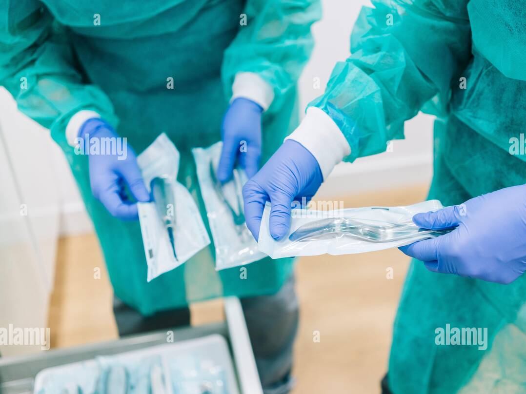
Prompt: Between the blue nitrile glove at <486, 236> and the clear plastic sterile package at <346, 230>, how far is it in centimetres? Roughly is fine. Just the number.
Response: 14

